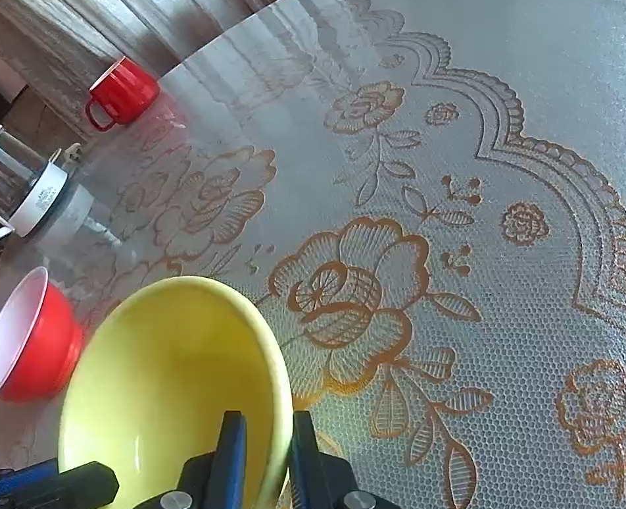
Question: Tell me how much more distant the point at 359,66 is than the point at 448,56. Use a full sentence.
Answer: Subtracting the depth of the point at 448,56 from that of the point at 359,66 gives 4.6 cm.

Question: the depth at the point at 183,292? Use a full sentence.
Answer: Relative to the camera, the point at 183,292 sits at a depth of 15.0 cm.

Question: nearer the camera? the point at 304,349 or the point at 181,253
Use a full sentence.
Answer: Comparing how far the point at 304,349 and the point at 181,253 are from the camera, the nearer is the point at 304,349.

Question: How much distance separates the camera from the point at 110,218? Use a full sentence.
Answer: The distance from the camera to the point at 110,218 comes out to 37.4 cm.

